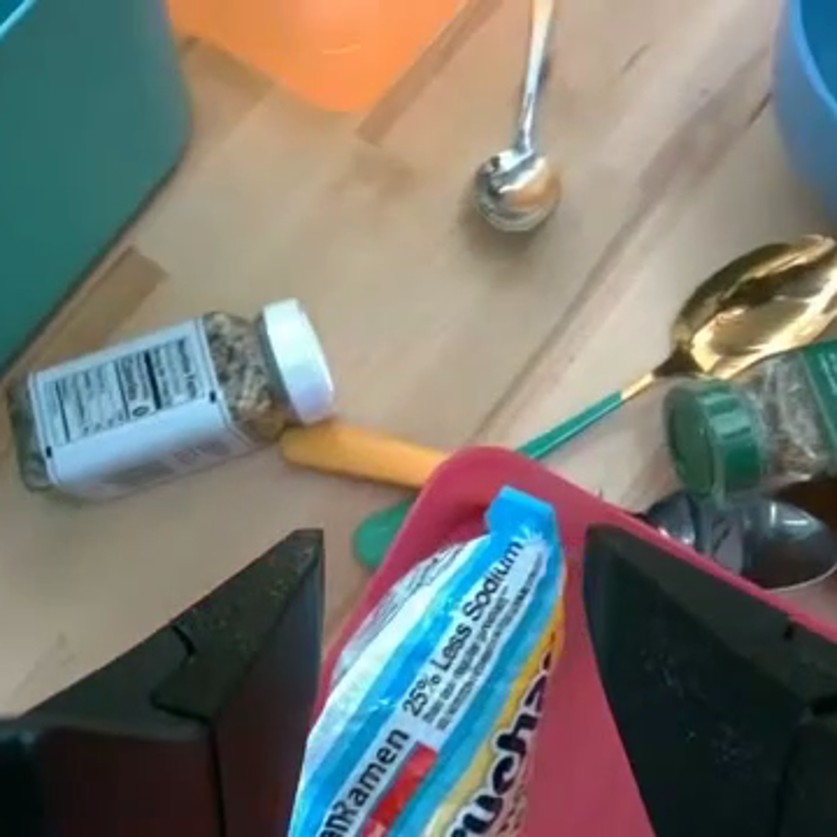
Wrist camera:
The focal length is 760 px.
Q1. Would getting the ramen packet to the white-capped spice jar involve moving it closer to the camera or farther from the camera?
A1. Farther

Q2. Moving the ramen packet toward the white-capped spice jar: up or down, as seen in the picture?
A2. Up

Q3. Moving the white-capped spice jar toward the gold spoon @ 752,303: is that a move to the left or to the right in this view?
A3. Right

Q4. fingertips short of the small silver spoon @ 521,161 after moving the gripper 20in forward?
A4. No

